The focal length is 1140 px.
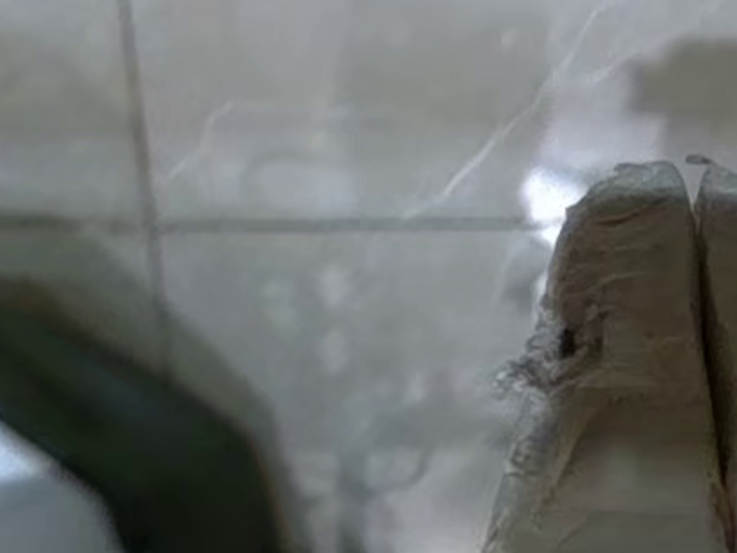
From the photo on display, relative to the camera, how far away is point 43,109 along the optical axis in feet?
2.34

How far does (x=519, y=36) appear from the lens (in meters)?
0.65

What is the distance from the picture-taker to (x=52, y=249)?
740 millimetres

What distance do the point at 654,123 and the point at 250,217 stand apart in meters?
0.25

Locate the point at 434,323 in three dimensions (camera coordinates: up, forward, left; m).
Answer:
(-0.029, 0.705, -0.043)

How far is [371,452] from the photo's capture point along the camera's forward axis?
0.74 m

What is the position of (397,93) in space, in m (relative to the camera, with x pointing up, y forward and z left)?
(0.107, 0.668, -0.019)

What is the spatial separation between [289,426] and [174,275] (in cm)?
11.9

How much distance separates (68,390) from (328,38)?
23.9cm

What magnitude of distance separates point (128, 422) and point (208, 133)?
0.577 ft

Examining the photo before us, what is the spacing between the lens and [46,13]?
69.5 cm

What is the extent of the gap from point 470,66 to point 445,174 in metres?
0.07

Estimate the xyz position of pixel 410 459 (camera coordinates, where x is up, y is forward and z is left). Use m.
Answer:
(-0.118, 0.737, -0.029)

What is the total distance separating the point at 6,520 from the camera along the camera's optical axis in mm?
548

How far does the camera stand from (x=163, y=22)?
0.68 m

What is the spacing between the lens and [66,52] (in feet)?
2.29

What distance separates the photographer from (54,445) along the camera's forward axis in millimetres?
553
